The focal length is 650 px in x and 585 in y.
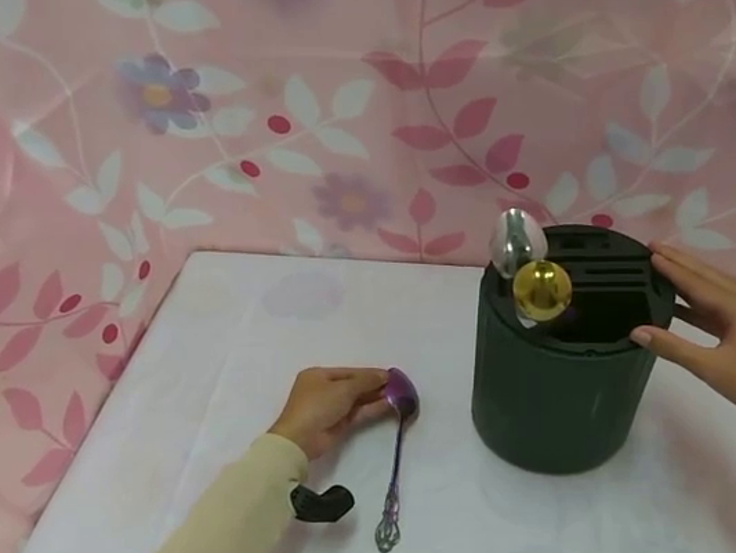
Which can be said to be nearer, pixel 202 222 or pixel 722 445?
pixel 722 445

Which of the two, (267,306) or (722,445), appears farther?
(267,306)

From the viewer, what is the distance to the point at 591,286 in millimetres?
475

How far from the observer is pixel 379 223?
2.550 feet

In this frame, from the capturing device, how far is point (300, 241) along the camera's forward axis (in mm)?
832

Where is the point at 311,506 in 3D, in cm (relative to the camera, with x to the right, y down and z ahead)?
(-4.5, 20.6, 51.6)

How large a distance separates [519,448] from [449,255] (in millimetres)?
307

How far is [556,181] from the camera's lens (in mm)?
667

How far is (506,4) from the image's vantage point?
1.768 feet

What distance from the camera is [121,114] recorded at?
0.702 meters

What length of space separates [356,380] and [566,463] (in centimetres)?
21.3

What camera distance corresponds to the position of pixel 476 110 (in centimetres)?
61.9

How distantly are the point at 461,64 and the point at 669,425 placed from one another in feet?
1.401

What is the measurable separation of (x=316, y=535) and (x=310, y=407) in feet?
0.425

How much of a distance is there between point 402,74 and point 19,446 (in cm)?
50.6

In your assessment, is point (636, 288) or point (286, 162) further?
point (286, 162)

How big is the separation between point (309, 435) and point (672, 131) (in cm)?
45.1

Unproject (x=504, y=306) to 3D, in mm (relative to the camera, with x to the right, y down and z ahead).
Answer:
(101, 24, 467)

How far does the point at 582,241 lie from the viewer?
522 mm

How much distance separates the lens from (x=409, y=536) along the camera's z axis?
55.9 centimetres

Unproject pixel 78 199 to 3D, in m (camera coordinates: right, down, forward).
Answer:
(-0.267, -0.078, 0.639)

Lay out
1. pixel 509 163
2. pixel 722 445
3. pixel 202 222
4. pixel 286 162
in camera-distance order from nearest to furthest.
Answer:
pixel 722 445 < pixel 509 163 < pixel 286 162 < pixel 202 222

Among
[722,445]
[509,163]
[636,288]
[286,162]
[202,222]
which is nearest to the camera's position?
[636,288]
